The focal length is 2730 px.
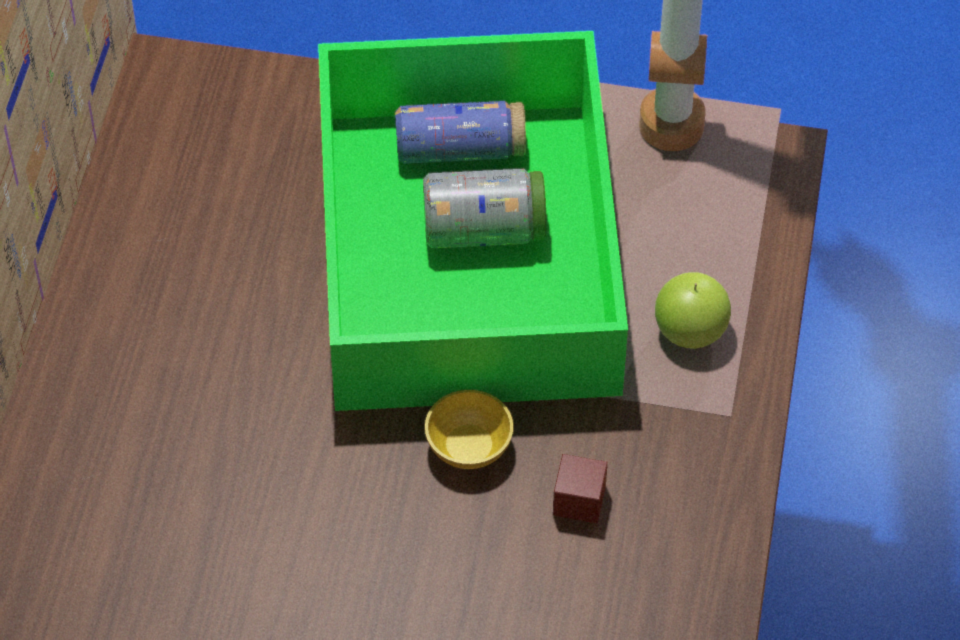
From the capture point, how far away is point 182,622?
2.694m

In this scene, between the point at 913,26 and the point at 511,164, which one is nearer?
the point at 511,164

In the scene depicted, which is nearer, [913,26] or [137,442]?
[137,442]

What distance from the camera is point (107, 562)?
8.968 ft

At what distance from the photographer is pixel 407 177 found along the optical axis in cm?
301.4

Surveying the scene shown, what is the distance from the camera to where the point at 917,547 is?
3.601m

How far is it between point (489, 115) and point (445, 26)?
1.168 m

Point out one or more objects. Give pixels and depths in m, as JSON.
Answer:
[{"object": "jar", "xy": [484, 208], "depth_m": 2.898}]

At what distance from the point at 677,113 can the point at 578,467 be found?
0.473 m

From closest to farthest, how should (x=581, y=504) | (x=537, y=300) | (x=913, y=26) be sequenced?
(x=581, y=504) → (x=537, y=300) → (x=913, y=26)

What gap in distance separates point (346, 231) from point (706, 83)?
4.010 ft

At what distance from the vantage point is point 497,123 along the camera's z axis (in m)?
2.981

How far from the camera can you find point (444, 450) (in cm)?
280.3

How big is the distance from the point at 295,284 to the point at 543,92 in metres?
0.363

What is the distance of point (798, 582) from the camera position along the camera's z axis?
140.54 inches

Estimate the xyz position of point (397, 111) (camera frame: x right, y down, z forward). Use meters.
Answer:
(-0.090, -0.229, 2.995)

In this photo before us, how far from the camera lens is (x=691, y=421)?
2.832m

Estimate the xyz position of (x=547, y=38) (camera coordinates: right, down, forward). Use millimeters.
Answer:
(74, -307, 2977)
